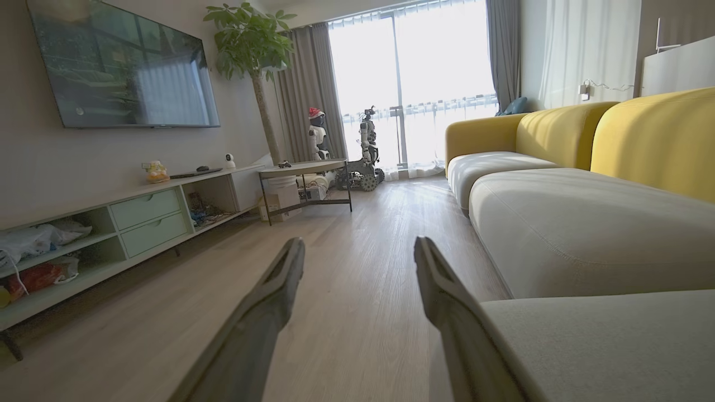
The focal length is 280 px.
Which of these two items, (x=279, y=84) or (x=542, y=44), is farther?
(x=279, y=84)

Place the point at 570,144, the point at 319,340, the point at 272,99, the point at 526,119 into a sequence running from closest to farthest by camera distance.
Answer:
1. the point at 319,340
2. the point at 570,144
3. the point at 526,119
4. the point at 272,99

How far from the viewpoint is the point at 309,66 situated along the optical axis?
143.17 inches

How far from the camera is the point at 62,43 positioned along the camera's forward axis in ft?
4.524

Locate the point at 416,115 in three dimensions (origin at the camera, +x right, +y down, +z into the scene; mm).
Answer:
(816, -1141, 3715)

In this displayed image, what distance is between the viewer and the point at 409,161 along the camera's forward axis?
3.810 m

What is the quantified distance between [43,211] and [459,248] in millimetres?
1958

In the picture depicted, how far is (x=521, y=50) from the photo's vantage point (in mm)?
3238

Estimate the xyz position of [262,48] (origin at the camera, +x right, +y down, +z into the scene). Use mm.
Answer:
(-920, -1489, 2685)

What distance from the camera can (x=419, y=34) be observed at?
3596mm

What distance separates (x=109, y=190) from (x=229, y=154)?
3.252ft

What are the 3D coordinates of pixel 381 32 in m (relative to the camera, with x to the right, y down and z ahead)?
(0.344, -2.257, 3.696)

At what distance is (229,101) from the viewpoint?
106.84 inches

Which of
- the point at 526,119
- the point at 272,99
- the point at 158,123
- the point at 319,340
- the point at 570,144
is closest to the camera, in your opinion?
the point at 319,340

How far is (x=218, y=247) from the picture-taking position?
1.959m

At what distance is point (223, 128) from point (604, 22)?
3.019m

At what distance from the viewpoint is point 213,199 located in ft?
7.187

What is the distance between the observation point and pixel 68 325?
3.856 feet

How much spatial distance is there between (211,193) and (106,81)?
943 mm

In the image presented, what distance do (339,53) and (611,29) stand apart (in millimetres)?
2966

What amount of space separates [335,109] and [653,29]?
2972 millimetres

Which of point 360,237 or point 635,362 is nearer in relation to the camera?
point 635,362

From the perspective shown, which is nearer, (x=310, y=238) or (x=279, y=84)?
(x=310, y=238)
